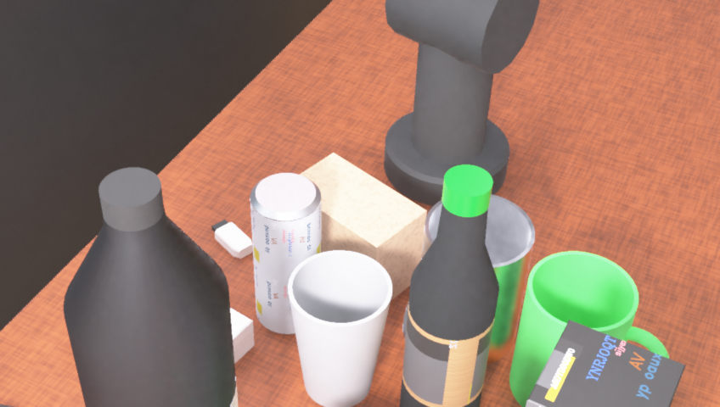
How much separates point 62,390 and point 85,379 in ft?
0.843

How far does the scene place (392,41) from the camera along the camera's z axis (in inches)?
46.47

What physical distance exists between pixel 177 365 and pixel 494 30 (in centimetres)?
43.0

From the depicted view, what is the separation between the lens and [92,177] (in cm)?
132.2

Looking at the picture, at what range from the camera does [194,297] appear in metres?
0.542

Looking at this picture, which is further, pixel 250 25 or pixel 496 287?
pixel 250 25

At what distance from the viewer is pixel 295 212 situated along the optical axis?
2.513 ft

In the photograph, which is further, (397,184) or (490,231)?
(397,184)

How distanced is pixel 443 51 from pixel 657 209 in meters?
0.264

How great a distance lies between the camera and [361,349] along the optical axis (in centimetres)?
74.9

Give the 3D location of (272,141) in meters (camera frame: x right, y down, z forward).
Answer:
(-0.087, -0.062, 1.040)

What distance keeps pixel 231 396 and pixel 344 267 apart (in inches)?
7.70

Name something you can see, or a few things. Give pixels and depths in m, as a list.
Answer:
- cup (339,346): 0.738 m
- bottle (452,301): 0.684 m

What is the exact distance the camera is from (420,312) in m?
0.702

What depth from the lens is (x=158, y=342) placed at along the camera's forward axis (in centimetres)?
53.4

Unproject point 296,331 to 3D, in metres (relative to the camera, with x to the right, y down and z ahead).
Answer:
(-0.046, 0.093, 0.760)

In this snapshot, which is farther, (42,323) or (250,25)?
(250,25)

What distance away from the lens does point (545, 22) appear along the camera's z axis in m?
1.219
